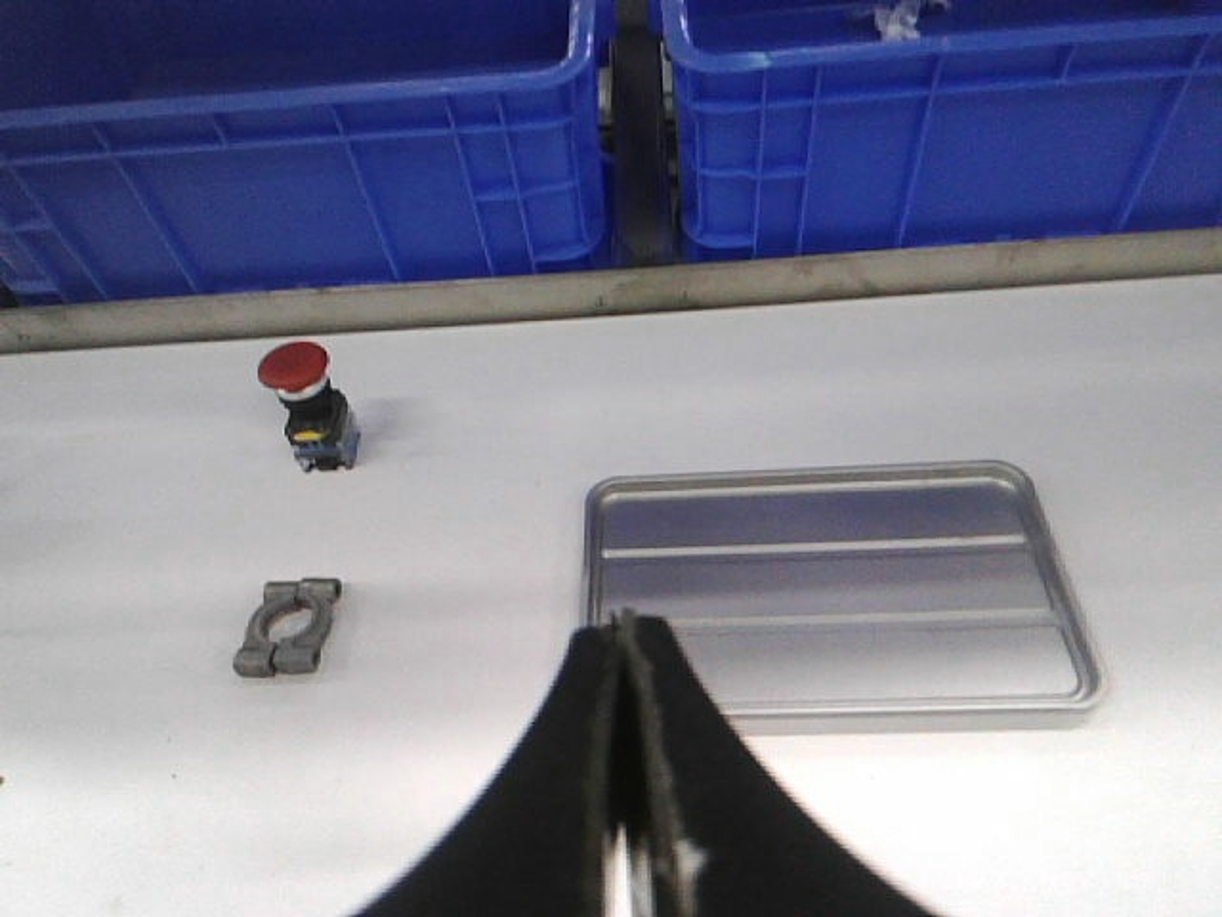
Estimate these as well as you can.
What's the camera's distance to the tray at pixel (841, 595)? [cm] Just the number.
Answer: 46.5
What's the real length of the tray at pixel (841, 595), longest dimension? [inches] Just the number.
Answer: 9.2
